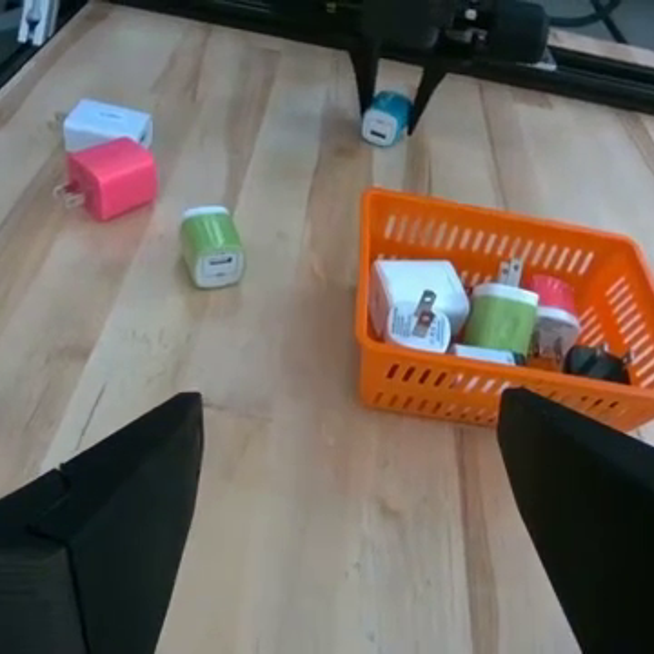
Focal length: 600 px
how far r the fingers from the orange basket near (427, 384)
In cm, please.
Approx. 15.8cm.

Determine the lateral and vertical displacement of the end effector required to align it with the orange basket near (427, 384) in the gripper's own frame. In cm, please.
Right by 4.1cm; down by 6.2cm.

